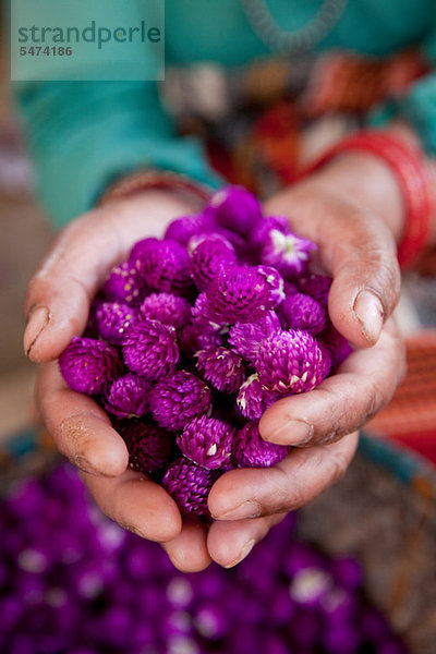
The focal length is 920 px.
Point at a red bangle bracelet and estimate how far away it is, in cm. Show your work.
Position in the image: (407, 180)
Edge pixels: (364, 131), (427, 243)
Span in pixels = sqrt((427 - 364)^2 + (243 - 131)^2) = 129 px
True span ≈ 6.6 cm
Distance from the camera = focal length * true span / span in pixels = 920 * 6.6 / 129 = 47.1 cm
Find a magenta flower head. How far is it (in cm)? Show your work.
Position in the image: (290, 362)
Edge pixels: (256, 361), (325, 364)
Span in pixels = sqrt((325 - 256)^2 + (364 - 361)^2) = 69 px
True span ≈ 2.4 cm
Distance from the camera = focal length * true span / span in pixels = 920 * 2.4 / 69 = 32.0 cm
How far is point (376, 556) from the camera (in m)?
0.490
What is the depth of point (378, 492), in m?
0.472
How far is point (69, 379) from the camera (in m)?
0.345
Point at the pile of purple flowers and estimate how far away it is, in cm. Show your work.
Position in the image: (206, 343)
Edge pixels: (141, 471), (268, 216)
Span in pixels = sqrt((268 - 141)^2 + (471 - 216)^2) = 285 px
True span ≈ 10.6 cm
Distance from the camera = focal length * true span / span in pixels = 920 * 10.6 / 285 = 34.2 cm
